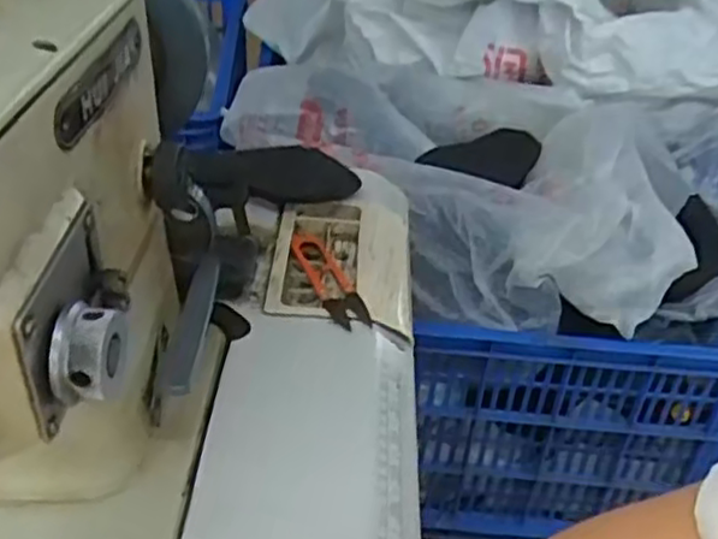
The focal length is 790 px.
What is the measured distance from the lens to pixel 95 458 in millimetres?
411

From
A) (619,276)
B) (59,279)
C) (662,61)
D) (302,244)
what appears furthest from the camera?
(662,61)

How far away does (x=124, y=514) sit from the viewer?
1.339ft

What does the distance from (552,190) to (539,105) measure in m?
0.168

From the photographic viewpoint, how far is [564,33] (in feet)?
2.781

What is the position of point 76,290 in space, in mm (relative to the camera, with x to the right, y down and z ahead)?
(-113, 8, 321)

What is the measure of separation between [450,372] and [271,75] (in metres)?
0.463

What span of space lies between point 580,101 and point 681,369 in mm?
316

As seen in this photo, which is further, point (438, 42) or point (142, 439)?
point (438, 42)

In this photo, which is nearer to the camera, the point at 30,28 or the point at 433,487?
the point at 30,28

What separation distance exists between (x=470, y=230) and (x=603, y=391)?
0.719 feet

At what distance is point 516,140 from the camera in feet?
2.796

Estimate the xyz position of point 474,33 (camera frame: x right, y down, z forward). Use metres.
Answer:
(0.134, -0.273, 0.912)

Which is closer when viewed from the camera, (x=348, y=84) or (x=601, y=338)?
(x=601, y=338)

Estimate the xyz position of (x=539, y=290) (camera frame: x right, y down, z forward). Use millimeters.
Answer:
(169, 20, 737)

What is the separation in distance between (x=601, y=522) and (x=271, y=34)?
1.500 metres

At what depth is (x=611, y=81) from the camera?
0.863 m

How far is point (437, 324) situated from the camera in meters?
0.737

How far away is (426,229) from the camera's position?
75.6 cm

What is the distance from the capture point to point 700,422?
78.6cm

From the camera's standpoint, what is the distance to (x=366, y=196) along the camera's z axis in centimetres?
63.5

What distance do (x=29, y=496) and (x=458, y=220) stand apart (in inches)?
17.93

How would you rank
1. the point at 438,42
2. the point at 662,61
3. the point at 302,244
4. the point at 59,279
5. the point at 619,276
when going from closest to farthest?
the point at 59,279 < the point at 302,244 < the point at 619,276 < the point at 662,61 < the point at 438,42
